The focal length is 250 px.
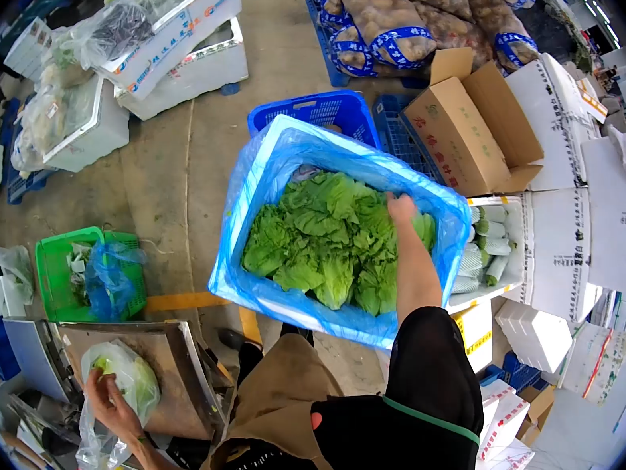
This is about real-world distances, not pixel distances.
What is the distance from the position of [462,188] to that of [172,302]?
1.570m

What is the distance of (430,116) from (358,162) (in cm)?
61.6

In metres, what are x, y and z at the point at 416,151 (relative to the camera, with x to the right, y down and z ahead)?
(0.534, -0.435, 1.145)

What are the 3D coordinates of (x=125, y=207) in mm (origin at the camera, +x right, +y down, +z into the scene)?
(-1064, -156, 1092)

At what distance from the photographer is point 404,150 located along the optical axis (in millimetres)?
1130

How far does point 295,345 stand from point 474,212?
0.907 metres

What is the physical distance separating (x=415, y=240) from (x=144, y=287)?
1.328 metres

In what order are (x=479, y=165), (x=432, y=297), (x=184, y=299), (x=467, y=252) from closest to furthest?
1. (x=432, y=297)
2. (x=479, y=165)
3. (x=467, y=252)
4. (x=184, y=299)

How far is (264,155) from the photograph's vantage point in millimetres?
527

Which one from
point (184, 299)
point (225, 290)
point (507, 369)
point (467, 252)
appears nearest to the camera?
point (225, 290)

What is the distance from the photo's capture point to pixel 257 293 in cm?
54.8

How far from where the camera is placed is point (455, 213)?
2.026 feet

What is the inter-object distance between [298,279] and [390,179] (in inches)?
14.36

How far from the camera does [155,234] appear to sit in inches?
44.19

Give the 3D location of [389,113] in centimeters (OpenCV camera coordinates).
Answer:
(39.9, -63.1, 112.1)

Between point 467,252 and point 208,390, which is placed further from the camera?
point 467,252

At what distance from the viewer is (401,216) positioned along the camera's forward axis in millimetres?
563

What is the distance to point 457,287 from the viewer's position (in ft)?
3.073

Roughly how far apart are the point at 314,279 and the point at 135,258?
0.805 m

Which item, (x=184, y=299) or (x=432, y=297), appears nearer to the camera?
(x=432, y=297)

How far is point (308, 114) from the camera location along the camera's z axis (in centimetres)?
97.8

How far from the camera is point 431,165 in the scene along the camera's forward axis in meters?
1.116
